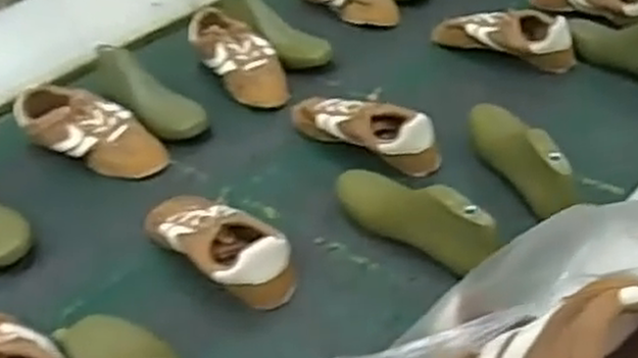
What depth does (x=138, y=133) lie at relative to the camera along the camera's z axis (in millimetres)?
1124

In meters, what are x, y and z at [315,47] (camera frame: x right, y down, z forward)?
(-0.002, -0.197, 1.226)

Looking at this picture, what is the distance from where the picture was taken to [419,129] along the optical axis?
3.309ft

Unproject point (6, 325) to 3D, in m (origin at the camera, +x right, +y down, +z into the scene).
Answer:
(-0.310, 0.148, 0.849)

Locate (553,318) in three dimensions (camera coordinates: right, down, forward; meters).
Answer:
(0.151, 0.090, 0.503)

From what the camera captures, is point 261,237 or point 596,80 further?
point 596,80

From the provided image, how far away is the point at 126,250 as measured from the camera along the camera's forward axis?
994mm

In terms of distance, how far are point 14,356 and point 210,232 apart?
0.755ft

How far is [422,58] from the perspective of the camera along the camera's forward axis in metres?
1.293

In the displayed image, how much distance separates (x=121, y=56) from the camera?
1.231 meters

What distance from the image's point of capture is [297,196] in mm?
1023

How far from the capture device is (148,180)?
3.612 feet

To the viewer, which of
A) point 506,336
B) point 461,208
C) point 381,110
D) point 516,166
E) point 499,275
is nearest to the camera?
point 506,336

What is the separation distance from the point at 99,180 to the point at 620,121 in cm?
70.2

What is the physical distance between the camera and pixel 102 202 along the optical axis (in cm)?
106.8

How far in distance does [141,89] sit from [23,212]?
249mm

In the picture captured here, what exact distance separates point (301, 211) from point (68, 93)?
1.287 feet

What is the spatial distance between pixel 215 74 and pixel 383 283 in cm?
52.6

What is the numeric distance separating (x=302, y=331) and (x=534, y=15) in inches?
25.48

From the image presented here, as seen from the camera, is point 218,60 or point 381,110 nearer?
point 381,110

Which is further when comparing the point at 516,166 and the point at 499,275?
the point at 516,166

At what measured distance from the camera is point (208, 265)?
2.864 ft

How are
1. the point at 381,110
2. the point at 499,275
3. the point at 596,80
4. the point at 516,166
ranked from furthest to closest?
the point at 596,80 → the point at 381,110 → the point at 516,166 → the point at 499,275
